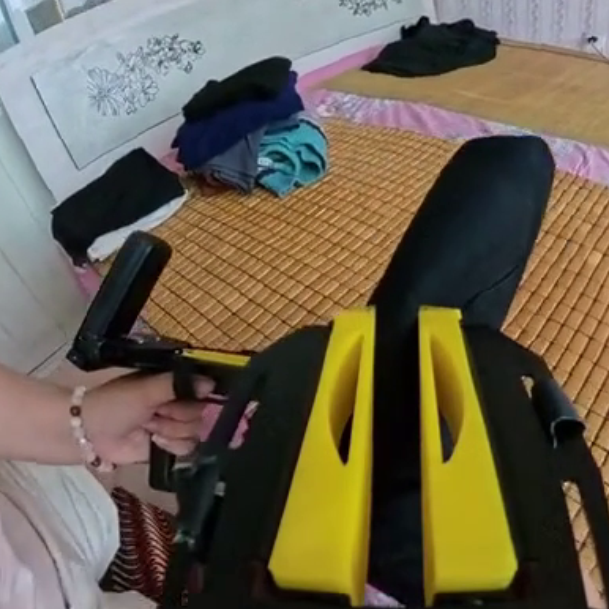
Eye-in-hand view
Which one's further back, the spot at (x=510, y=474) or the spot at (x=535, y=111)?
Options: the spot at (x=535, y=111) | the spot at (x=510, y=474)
the spot at (x=535, y=111)
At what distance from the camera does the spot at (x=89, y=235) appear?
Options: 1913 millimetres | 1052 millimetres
1052 millimetres
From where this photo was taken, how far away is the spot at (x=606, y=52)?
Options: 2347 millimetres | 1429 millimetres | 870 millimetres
1429 millimetres
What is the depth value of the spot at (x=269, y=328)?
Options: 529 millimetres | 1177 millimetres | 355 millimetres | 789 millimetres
789 millimetres
